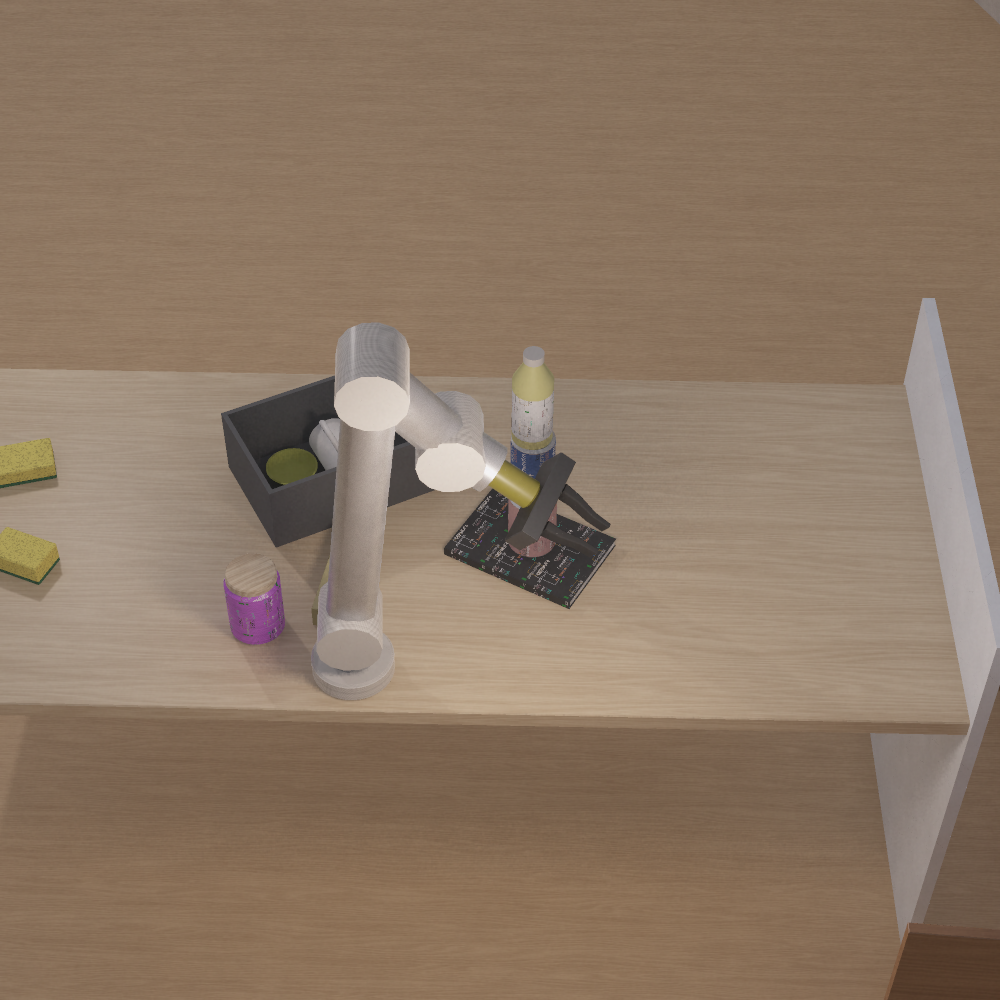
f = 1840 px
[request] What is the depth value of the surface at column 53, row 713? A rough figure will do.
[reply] 9 ft
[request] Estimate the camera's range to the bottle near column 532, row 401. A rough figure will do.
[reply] 9 ft
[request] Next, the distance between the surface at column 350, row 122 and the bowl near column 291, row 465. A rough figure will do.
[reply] 6 ft
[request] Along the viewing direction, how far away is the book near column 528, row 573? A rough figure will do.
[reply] 9 ft
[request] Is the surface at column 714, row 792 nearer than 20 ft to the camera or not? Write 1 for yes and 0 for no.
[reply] 1
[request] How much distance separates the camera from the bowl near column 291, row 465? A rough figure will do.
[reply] 10 ft
